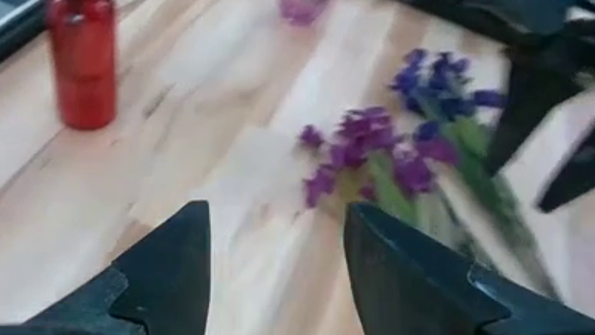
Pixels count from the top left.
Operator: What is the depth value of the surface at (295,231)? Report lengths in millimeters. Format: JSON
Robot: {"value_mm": 411}
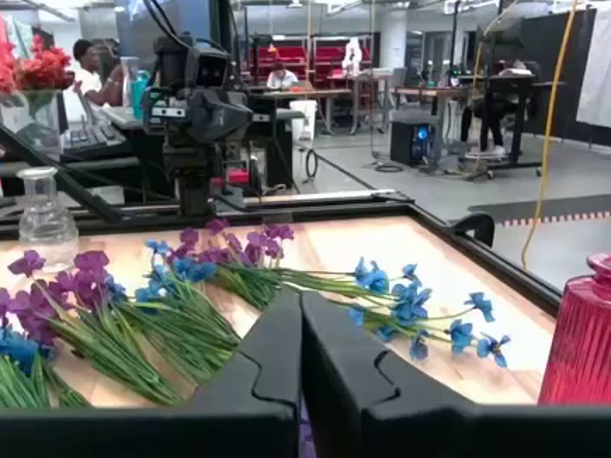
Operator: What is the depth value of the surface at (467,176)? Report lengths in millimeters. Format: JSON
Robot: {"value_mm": 5132}
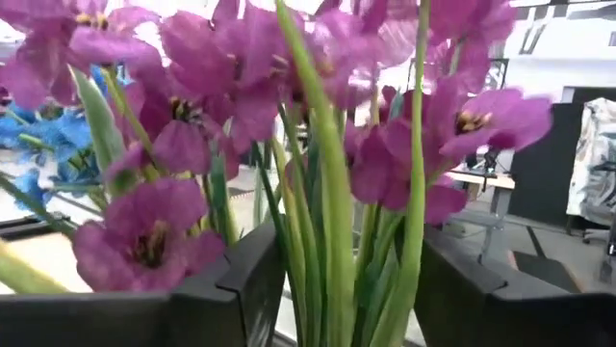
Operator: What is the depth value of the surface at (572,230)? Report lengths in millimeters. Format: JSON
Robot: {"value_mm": 3863}
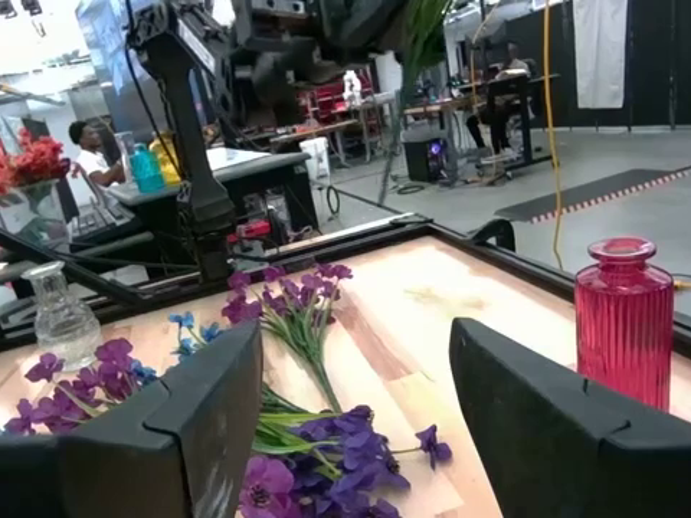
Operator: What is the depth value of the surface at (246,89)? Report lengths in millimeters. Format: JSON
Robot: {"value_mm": 457}
